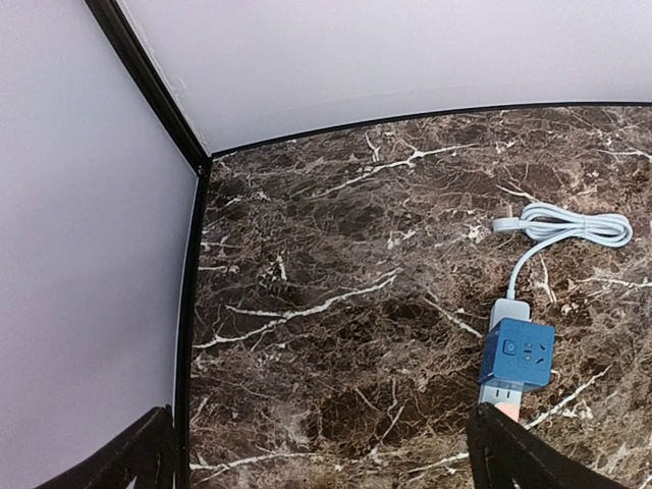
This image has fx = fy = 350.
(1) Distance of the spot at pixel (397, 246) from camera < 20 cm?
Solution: no
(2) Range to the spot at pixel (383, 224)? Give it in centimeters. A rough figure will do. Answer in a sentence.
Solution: The spot at pixel (383, 224) appears at a camera distance of 48 cm.
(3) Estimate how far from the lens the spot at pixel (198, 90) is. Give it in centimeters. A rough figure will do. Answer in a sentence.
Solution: The distance between the lens and the spot at pixel (198, 90) is 53 cm.
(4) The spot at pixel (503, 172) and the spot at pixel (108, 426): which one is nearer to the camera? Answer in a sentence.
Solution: The spot at pixel (503, 172) and the spot at pixel (108, 426) differ in depth, and the closer of them is the spot at pixel (108, 426).
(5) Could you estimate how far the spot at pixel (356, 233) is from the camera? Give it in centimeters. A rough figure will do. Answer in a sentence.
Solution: The spot at pixel (356, 233) appears at a camera distance of 48 cm.
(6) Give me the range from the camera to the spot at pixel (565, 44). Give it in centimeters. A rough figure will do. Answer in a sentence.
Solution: The depth of the spot at pixel (565, 44) is 44 cm.
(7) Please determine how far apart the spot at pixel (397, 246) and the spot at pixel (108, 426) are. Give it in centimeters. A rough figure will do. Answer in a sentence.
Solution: From the spot at pixel (397, 246) to the spot at pixel (108, 426) it is 42 cm.
